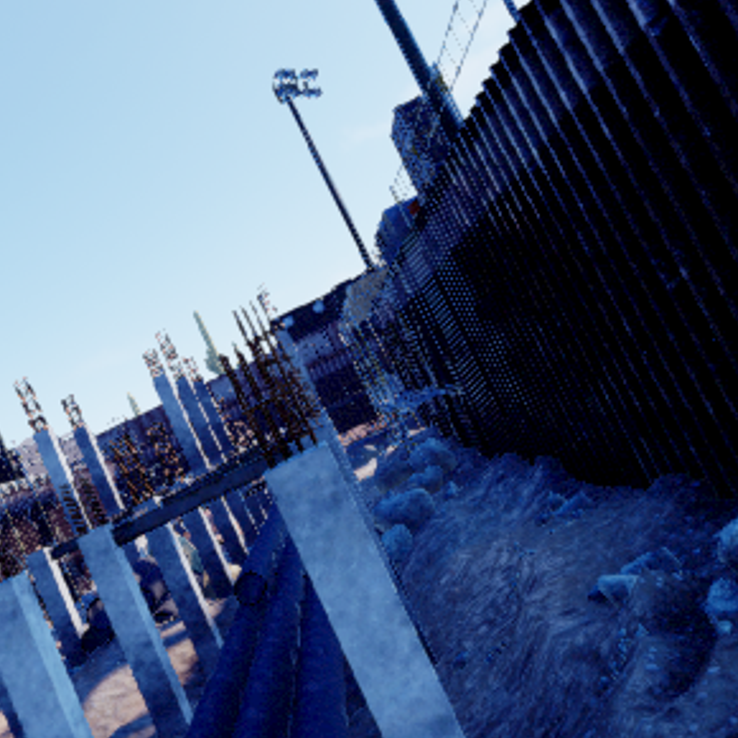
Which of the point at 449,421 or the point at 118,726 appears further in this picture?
the point at 449,421

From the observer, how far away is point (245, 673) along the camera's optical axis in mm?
13939

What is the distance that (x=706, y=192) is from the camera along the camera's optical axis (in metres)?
6.96

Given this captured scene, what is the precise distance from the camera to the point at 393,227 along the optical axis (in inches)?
1035

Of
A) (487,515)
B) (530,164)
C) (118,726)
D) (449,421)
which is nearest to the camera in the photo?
(530,164)

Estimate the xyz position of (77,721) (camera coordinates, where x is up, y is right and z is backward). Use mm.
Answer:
(-4967, -4209, -12159)

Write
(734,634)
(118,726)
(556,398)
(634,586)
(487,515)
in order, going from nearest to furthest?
(734,634), (634,586), (556,398), (487,515), (118,726)

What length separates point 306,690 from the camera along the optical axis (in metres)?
10.7

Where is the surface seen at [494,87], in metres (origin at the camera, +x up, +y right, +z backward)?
(3.73, 1.64, -10.39)

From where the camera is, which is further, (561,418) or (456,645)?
(561,418)

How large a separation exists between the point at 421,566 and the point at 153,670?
5994mm

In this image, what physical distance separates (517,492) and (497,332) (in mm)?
3800

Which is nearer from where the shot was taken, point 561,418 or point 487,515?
point 561,418

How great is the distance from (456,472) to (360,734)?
1297 centimetres

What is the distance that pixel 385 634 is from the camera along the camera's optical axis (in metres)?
7.19

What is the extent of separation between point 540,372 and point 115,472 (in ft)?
168

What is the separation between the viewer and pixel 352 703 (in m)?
16.3

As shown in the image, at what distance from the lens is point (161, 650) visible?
1717cm

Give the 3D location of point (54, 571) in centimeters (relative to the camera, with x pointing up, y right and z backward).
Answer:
(-634, -1017, -2669)

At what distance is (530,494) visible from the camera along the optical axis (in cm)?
1691

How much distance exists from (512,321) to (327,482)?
8.49 m

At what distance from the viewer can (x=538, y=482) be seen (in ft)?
55.7

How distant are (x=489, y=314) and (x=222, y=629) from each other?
13.2 m
